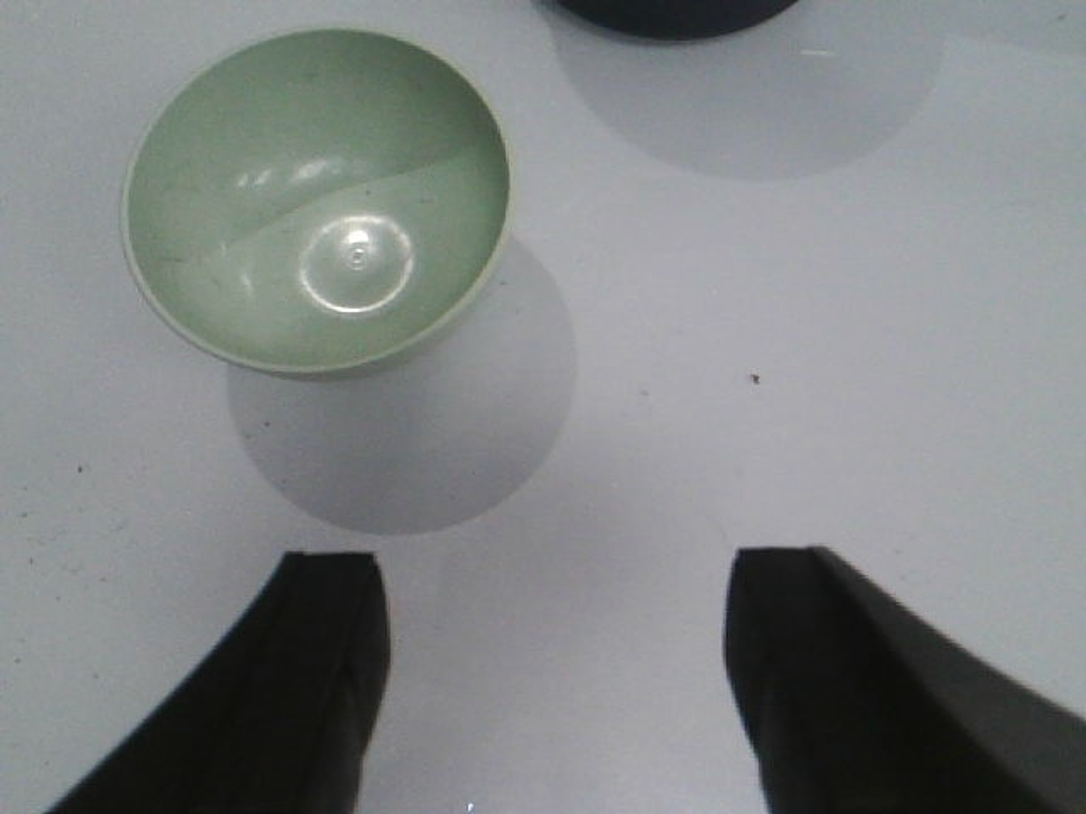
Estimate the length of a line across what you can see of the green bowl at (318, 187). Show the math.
Real span: about 13.2 cm
Opposite edges: (122, 214), (509, 189)
Span in the image = sqrt((509 - 122)^2 + (214 - 189)^2) = 388 px
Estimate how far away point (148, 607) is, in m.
0.300
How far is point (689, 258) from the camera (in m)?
0.339
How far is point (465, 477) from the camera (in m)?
0.312
